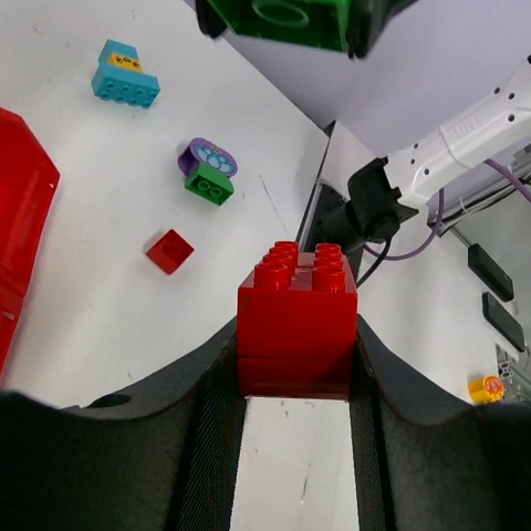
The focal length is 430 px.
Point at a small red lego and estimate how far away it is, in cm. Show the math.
Position in the image: (170, 249)
Edges: (155, 265), (183, 238)
Size in pixels = √((183 − 155)² + (265 − 238)²) = 39 px
True size ≈ 3.8 cm
Distance = focal length × true size ÷ size in pixels = 430 × 3.8 ÷ 39 = 41.9 cm
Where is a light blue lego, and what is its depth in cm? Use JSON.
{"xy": [123, 76], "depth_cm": 46.6}
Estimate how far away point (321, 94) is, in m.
0.779
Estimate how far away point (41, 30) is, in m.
0.458
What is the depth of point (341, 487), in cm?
47.4
